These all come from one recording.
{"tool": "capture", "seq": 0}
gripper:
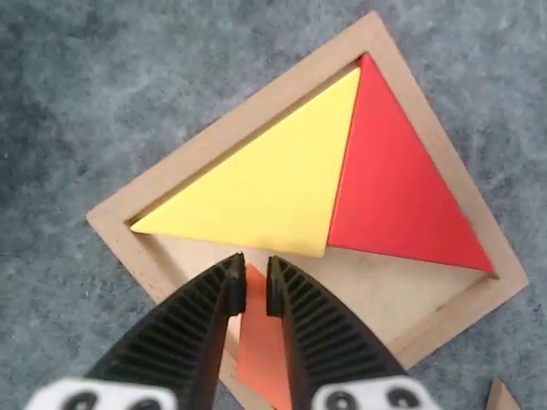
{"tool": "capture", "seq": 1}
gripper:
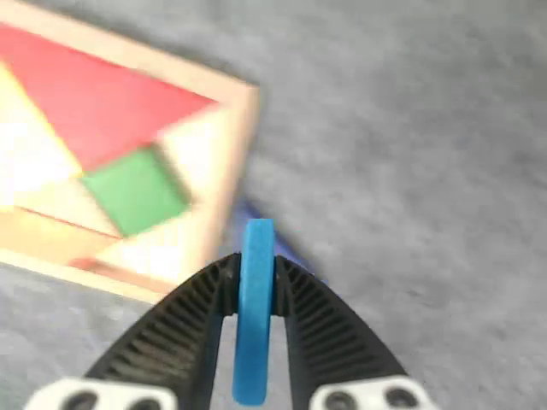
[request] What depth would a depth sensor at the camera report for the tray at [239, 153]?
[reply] Roughly 17.4 cm
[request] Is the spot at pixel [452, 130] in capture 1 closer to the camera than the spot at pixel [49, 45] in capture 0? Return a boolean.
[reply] False
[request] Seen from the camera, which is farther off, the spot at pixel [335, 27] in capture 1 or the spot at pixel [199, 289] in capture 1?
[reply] The spot at pixel [335, 27] in capture 1
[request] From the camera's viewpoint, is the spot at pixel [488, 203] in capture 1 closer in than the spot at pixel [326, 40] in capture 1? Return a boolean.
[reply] False
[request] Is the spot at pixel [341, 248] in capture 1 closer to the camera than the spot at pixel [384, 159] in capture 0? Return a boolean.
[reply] False
